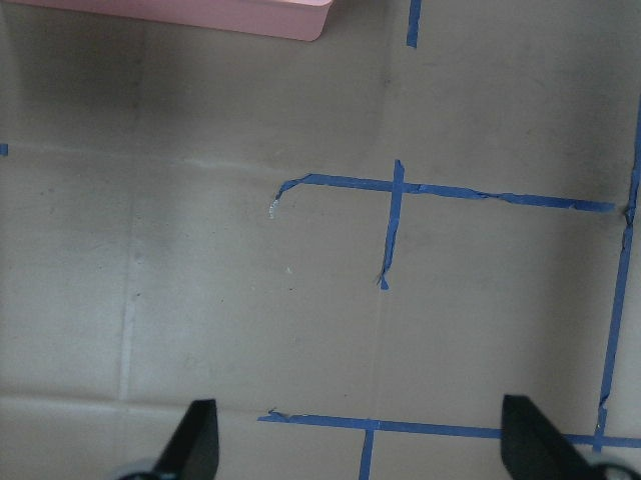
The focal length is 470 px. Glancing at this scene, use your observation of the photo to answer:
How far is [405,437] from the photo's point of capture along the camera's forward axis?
0.473 metres

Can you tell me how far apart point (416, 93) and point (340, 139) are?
86mm

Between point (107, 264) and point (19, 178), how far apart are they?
0.379 feet

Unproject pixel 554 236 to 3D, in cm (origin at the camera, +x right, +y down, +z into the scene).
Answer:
(23.2, -0.4, 46.6)

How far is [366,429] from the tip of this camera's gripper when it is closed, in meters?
0.340

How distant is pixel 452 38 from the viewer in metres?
0.449

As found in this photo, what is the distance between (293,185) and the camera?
45.2 cm

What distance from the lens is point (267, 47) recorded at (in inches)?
17.41

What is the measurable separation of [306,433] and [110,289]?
240 millimetres

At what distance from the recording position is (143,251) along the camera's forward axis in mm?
450

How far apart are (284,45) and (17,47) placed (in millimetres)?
251

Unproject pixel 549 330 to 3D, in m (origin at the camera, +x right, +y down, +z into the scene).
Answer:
(0.230, 0.092, 0.472)

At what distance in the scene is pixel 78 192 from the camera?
0.444 metres

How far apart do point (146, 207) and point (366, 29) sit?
27.1cm

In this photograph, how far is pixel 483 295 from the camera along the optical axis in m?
0.467

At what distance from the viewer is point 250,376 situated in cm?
46.2

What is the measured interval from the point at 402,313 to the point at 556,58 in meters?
0.292

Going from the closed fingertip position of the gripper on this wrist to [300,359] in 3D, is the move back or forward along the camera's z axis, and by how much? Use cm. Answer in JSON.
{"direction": "forward", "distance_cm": 30.3}

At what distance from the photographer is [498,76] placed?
45.3 cm

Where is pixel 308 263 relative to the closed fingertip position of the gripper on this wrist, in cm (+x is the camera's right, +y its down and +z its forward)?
(-2.5, -3.5, 29.7)

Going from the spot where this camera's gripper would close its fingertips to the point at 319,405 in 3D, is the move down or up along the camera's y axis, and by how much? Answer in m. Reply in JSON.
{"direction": "down", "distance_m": 0.109}

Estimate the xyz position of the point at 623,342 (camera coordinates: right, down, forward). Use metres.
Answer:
(0.309, 0.105, 0.476)
